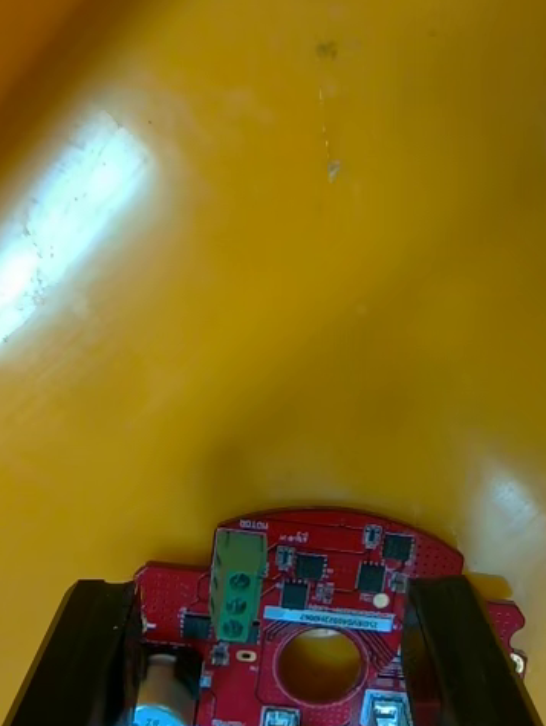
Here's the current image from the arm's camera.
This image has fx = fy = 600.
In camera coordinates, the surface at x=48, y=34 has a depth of 3.8 inches.
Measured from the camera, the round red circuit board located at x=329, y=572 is 5.2 inches away.
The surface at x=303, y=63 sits 3.9 inches from the camera.
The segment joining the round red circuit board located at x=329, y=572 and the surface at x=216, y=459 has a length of 1.4 inches.
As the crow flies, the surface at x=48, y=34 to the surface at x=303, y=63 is 1.7 inches.
